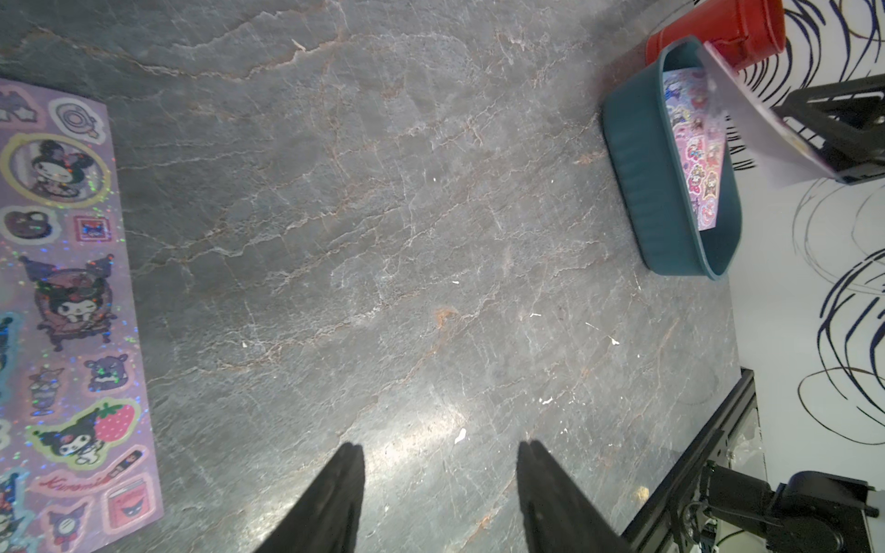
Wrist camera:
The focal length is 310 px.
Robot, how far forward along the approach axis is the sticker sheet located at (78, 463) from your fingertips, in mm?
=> 16 mm
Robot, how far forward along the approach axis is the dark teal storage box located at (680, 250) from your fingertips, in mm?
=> 256 mm
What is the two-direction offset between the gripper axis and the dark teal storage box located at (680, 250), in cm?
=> right 26.7 cm; down 3.9 cm
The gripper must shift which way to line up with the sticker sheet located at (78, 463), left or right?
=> left
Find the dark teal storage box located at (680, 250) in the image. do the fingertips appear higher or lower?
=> lower
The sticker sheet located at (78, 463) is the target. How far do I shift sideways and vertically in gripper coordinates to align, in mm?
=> left 143 mm; down 28 mm
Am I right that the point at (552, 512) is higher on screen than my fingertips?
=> no
